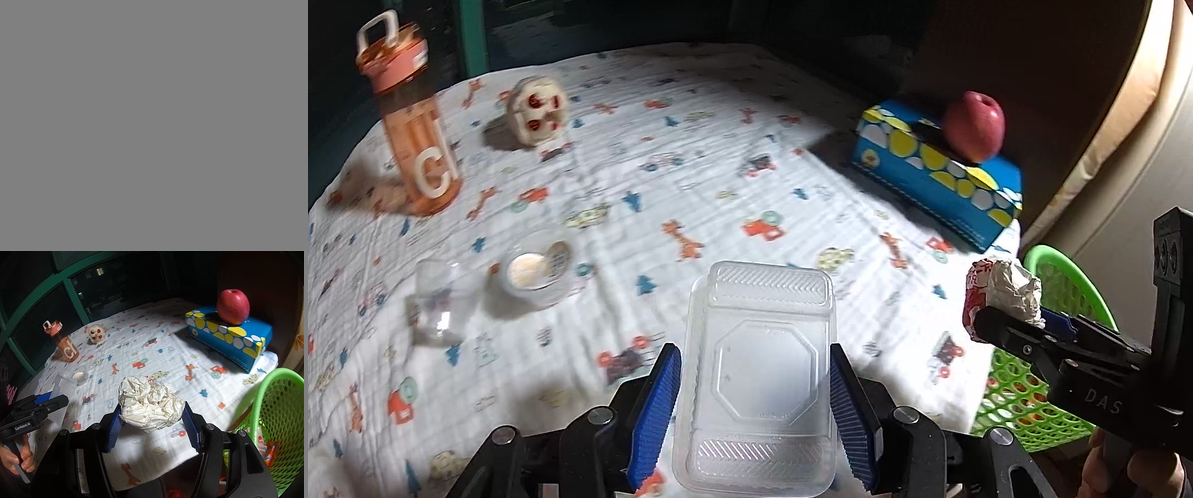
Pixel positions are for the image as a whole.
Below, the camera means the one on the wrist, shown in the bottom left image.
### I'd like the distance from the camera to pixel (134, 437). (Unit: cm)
About 19.0 cm.

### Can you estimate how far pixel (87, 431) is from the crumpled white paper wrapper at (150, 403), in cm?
About 5.5 cm.

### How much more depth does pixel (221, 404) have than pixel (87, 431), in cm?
About 11.9 cm.

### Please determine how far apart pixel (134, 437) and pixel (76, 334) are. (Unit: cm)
About 68.0 cm.

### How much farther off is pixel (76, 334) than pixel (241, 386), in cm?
About 38.1 cm.

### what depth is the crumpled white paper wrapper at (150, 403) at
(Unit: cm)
About 9.4 cm.

